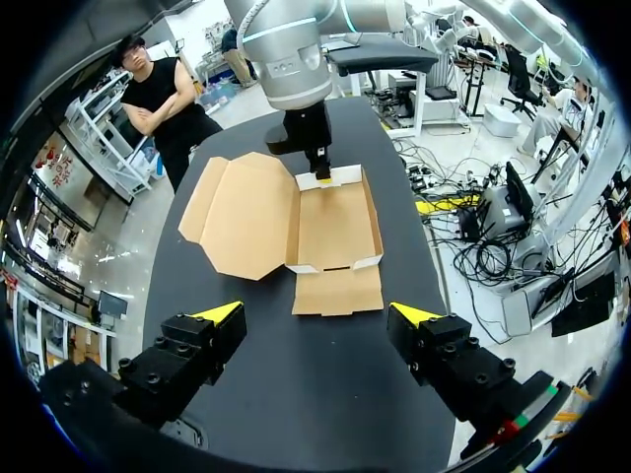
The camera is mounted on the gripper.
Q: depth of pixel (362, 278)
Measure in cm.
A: Around 32.6 cm.
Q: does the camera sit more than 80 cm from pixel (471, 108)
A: Yes
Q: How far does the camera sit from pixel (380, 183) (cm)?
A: About 41.1 cm from the camera.
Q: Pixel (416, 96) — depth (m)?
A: Depth: 1.185 m.
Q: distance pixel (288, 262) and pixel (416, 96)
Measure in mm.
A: Estimated: 1572 mm.
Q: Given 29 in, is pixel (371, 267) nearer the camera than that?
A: Yes
